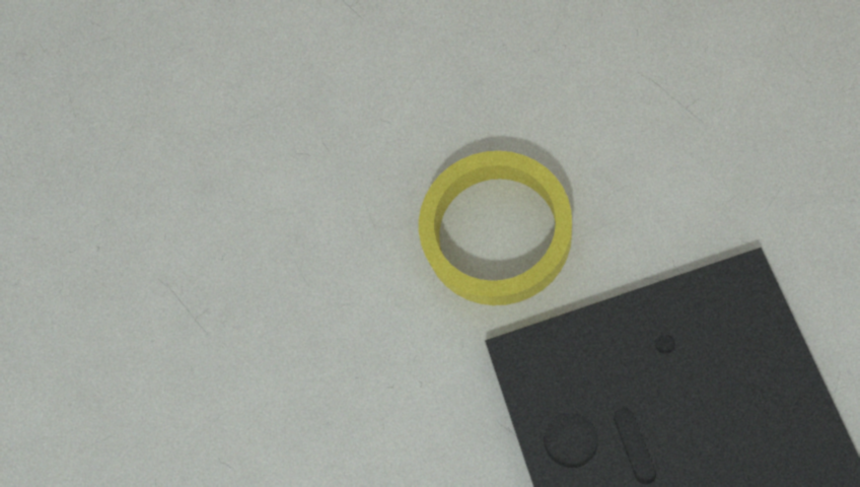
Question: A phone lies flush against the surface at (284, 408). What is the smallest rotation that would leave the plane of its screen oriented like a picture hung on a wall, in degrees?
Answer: ~90°.

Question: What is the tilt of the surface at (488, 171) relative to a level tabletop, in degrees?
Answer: ~90°.

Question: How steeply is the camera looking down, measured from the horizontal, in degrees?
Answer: ~70°.

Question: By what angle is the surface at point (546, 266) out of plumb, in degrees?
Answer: ~89°.

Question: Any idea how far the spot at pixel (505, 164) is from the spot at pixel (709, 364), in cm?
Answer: ~17.3 centimetres.

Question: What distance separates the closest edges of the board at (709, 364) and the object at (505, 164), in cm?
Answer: ~1.8 centimetres.

